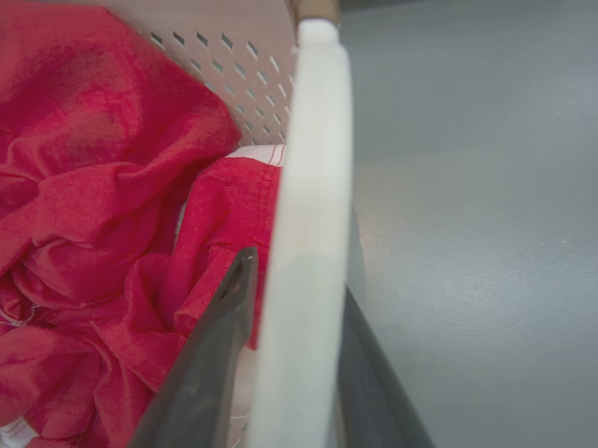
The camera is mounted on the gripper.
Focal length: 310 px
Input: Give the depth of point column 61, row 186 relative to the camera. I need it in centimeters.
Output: 15 centimeters
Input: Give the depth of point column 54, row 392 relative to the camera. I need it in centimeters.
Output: 15 centimeters
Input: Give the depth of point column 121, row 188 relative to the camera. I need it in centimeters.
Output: 16 centimeters
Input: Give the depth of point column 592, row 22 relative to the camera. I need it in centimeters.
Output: 21 centimeters
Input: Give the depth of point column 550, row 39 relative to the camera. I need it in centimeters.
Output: 21 centimeters
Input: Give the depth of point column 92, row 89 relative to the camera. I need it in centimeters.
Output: 16 centimeters
